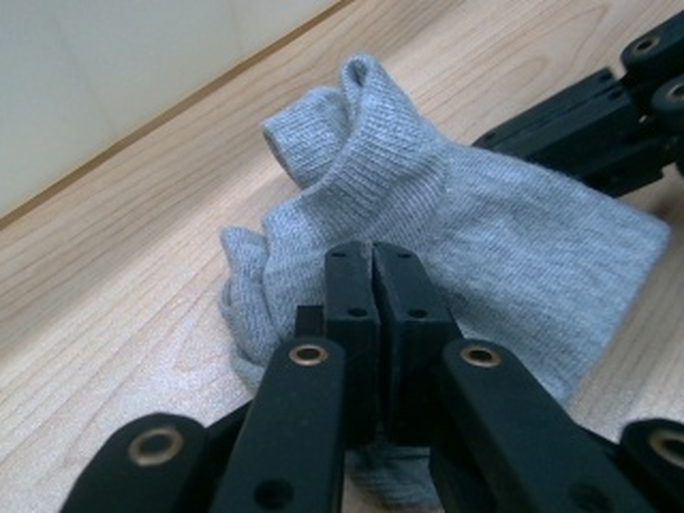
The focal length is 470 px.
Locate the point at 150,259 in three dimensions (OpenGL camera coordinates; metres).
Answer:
(-0.055, -0.001, -0.132)

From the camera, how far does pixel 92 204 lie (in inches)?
5.70

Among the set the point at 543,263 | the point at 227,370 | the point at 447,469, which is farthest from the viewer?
the point at 227,370

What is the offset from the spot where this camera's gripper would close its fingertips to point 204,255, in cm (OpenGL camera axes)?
(-4.5, 0.8, -1.9)

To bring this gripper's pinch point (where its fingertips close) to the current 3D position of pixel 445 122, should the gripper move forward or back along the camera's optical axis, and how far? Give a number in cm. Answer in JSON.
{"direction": "forward", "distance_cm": 4.7}

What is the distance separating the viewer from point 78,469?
0.101 metres

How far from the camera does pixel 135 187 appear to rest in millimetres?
149

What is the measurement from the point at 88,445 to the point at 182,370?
2.6 centimetres

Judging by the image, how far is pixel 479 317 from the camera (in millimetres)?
88

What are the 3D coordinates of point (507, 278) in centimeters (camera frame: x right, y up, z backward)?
(3.1, -0.4, -8.7)

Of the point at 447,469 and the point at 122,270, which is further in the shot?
the point at 122,270

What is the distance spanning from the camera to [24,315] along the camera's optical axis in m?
0.122

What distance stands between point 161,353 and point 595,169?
0.108m

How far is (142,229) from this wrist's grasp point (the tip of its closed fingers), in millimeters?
72

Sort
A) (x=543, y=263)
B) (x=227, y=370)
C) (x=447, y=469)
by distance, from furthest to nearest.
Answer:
(x=227, y=370), (x=543, y=263), (x=447, y=469)

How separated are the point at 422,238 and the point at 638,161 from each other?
46 millimetres

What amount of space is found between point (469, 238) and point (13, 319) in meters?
0.120

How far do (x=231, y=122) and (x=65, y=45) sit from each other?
0.184ft

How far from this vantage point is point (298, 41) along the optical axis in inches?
7.58

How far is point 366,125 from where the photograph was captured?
9.3cm

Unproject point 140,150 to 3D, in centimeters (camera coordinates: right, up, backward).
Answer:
(-7.0, 3.7, -15.8)

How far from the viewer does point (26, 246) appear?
0.446 feet

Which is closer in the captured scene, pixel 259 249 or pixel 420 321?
pixel 420 321

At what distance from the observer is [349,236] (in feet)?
0.326

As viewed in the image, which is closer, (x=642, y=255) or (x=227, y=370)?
(x=642, y=255)

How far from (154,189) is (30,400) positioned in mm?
70

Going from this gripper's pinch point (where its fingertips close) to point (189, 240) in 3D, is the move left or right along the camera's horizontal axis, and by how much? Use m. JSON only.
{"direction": "left", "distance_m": 0.050}
